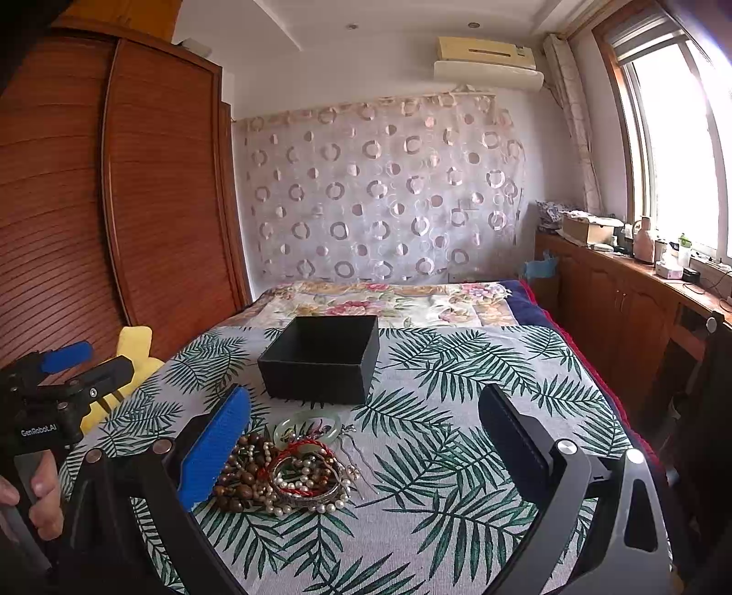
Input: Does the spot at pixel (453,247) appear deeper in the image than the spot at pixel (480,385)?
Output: Yes
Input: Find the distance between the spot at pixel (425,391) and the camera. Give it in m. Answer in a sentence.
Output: The camera is 0.324 m from the spot at pixel (425,391).
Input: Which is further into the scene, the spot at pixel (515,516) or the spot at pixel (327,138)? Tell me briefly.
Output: The spot at pixel (327,138), I'd say.
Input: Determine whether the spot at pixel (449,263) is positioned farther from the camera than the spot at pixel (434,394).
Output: Yes
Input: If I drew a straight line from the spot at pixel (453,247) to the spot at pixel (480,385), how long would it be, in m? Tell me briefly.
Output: Somewhere around 1.963 m.
